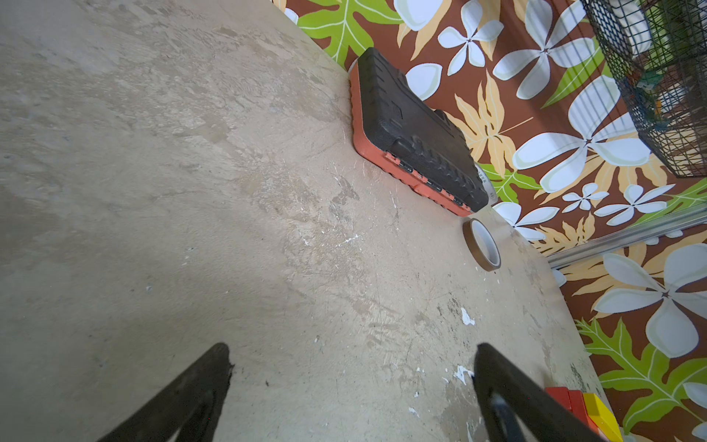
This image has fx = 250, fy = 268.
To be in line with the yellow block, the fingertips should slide 33.1 centimeters right.
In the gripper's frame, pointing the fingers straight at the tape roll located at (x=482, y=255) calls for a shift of 22.4 centimeters right and 15.2 centimeters down.
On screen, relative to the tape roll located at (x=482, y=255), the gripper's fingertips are lower.
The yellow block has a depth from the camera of 32.8 centimeters.
